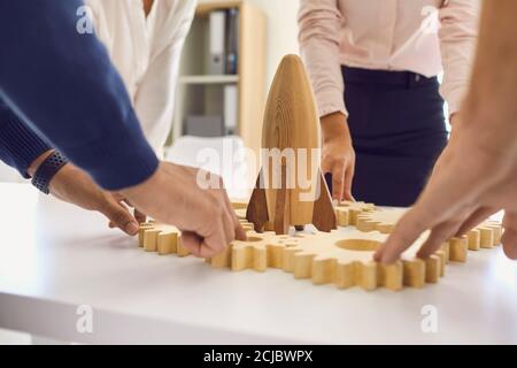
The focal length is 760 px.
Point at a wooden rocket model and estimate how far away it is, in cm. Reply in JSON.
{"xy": [294, 161], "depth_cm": 117.0}
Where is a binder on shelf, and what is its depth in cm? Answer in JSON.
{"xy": [232, 40], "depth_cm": 350.7}
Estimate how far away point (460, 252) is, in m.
1.100
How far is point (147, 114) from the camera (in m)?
2.120
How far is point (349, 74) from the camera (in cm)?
187.0
